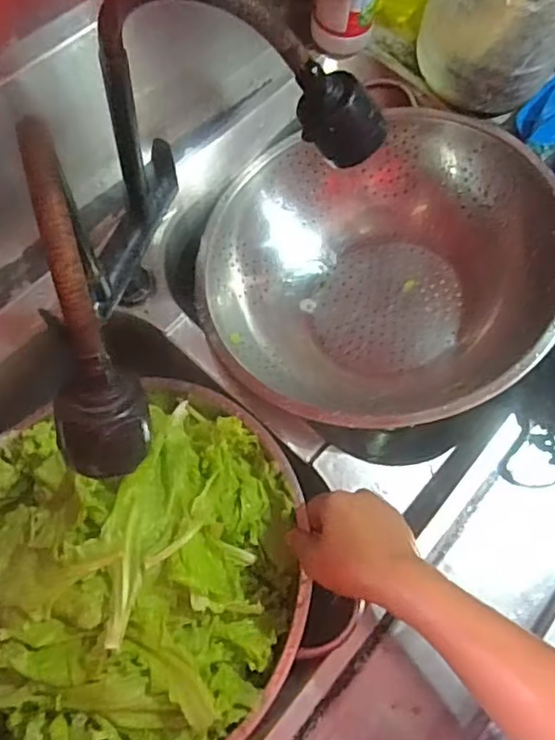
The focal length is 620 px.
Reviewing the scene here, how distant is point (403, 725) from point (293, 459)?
0.714 ft

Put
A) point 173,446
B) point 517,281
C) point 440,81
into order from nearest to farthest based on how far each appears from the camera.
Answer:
point 173,446
point 517,281
point 440,81

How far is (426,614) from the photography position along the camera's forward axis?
1.296ft

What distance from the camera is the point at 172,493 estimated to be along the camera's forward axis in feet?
1.703

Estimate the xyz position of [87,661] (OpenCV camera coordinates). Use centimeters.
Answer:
(-13.7, 21.0, 47.1)

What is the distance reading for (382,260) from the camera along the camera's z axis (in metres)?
0.722

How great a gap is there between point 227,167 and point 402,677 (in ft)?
1.666

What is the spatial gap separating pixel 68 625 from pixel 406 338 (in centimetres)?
41.5

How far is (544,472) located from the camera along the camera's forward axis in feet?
1.807

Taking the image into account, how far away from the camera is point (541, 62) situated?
0.614 m

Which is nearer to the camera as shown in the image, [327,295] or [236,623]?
[236,623]

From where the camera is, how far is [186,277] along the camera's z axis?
2.177 ft

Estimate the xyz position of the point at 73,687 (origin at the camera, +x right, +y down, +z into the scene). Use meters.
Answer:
(-0.148, 0.229, 0.474)

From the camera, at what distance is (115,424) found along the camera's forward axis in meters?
0.334

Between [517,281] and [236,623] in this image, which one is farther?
[517,281]

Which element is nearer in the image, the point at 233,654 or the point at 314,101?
the point at 314,101

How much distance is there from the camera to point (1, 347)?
0.566 meters

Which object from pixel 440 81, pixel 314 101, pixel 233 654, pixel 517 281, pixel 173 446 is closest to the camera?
pixel 314 101

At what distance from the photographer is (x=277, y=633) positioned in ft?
1.658

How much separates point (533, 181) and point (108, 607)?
1.753ft

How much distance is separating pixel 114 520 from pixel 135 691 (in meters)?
0.121

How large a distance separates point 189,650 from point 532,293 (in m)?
0.433

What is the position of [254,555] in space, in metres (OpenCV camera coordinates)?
(-0.018, 0.153, 0.528)
